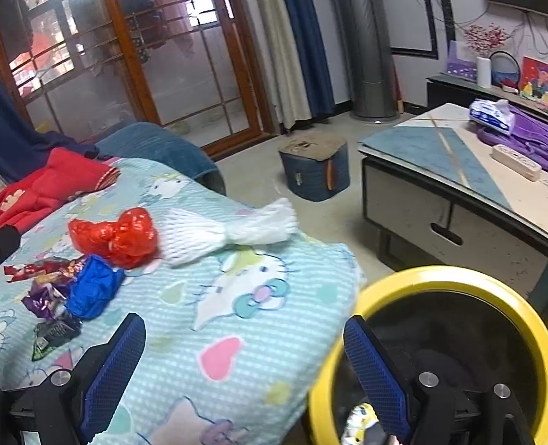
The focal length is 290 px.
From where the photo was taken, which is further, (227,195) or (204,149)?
(204,149)

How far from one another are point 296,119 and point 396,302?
1.96m

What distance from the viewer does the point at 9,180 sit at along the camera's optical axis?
0.93m

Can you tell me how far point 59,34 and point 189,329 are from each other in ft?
6.66

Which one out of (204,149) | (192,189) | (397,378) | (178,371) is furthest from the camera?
(204,149)

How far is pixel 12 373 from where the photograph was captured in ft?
0.61

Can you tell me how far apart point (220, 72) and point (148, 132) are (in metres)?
1.02

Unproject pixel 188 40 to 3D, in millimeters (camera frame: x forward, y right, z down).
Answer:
(1685, -559, -1294)

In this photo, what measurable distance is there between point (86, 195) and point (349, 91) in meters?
2.33

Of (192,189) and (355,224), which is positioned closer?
(192,189)

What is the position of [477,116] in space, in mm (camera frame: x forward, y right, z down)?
(721, 665, -351)

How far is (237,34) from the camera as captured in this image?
1.83 metres

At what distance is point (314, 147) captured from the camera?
1.32 meters

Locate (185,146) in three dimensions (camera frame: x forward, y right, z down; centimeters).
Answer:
(103.0, -32.8, -28.9)

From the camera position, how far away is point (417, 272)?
0.985 feet

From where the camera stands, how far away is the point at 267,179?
1.66m

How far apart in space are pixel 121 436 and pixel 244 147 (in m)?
2.12

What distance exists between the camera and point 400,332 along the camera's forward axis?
0.32 meters

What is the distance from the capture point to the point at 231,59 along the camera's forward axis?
1908mm

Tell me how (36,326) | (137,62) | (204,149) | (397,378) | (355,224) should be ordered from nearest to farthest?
(397,378) < (36,326) < (355,224) < (137,62) < (204,149)

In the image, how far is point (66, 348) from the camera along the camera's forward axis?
21.8 cm

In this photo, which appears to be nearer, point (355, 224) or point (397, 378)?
point (397, 378)

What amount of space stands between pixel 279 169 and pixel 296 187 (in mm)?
359
